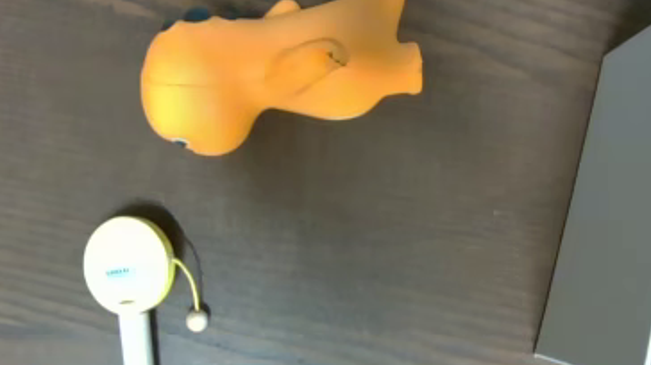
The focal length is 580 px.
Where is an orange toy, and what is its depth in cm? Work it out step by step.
Location: (315, 61)
Endpoints: (145, 112), (398, 23)
Apparent span = sqrt((398 - 145)^2 + (112 - 23)^2) = 268 px
Real span: about 13.1 cm
Distance from the camera = focal length * real span / apparent span = 580 * 13.1 / 268 = 28.4 cm
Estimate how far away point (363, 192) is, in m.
0.33
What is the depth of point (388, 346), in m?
0.32
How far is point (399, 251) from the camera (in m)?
0.33
